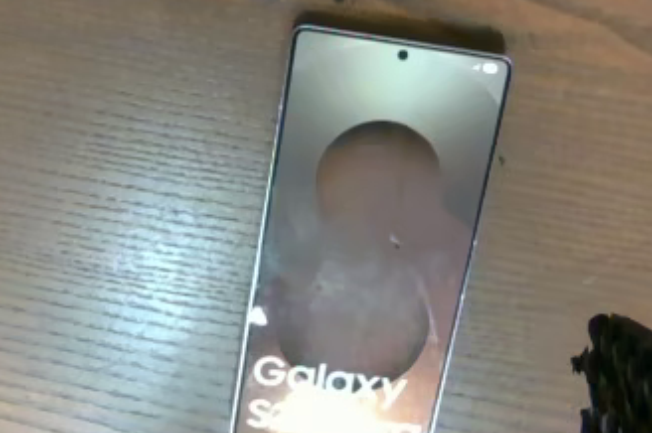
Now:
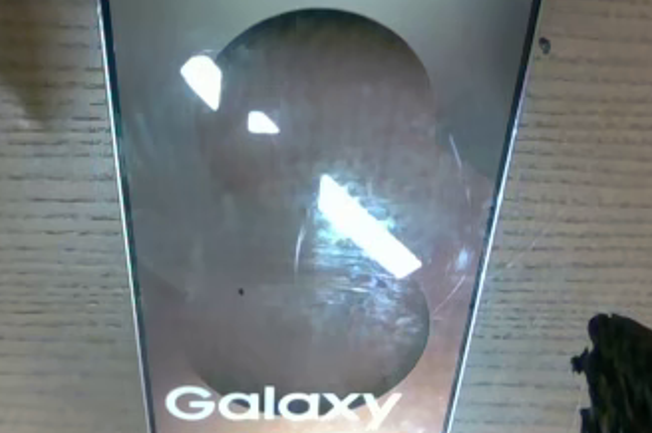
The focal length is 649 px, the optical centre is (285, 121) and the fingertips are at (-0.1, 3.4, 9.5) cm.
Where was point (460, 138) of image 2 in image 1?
[454, 204]
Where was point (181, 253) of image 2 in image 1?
[291, 257]
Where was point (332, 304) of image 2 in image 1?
[371, 306]
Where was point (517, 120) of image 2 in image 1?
[485, 199]
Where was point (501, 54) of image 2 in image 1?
[477, 158]
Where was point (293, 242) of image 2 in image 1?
[354, 258]
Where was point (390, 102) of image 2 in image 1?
[418, 177]
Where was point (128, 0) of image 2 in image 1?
[295, 105]
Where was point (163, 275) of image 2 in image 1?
[278, 270]
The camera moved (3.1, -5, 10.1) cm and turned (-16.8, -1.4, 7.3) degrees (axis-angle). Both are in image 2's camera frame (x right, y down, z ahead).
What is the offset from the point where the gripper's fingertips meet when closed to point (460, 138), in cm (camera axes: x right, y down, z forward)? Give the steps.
Match in image 1: (454, 204)
Lens distortion: small
Without the rotation = (454, 204) rotated by (16.8, 1.4, -7.3) degrees = (470, -11)
Shift in y = -11 - 138 = -149 px
Pixels from centre = -11 - 121 = -132 px
Depth = (focal length * move down - pixels from centre * move ahead) / shift = (649 * (-5) - (-132) * 10.1) / (-149) = (-3245 - (-1333.2)) / (-149) = -1911.8 / (-149) = 12.8 cm
Right of the camera = (x - centre x) * depth / focal length = (460 - 285) * 12.8 / 649 = 3.5 cm
Down from the camera = (y - centre y) * depth / focal length = (138 - 121) * 12.8 / 649 = 0.3 cm
Offset = (right, down, depth) - fingertips = (3.5, 0.3, 12.8) - (-0.1, 3.4, 9.5) = (3.6, -3.1, 3.3) cm
Would closing now pinch that exact spot? no
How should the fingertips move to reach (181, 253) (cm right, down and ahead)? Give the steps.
Match in image 1: (291, 257)
Lens distortion: small
Without the rotation = (291, 257) rotated by (16.8, 1.4, -7.3) degrees = (312, 62)
Shift in y = 62 - 253 = -191 px
Pixels from centre = 62 - 121 = -59 px
Depth = (focal length * move down - pixels from centre * move ahead) / shift = (649 * (-5) - (-59) * 10.1) / (-191) = (-3245 - (-595.9)) / (-191) = -2649.1 / (-191) = 13.9 cm
Right of the camera = (x - centre x) * depth / focal length = (181 - 285) * 13.9 / 649 = -2.2 cm
Down from the camera = (y - centre y) * depth / focal length = (253 - 121) * 13.9 / 649 = 2.8 cm
Offset = (right, down, depth) - fingertips = (-2.2, 2.8, 13.9) - (-0.1, 3.4, 9.5) = (-2.1, -0.6, 4.4) cm
Would closing now pinch that exact spot? no
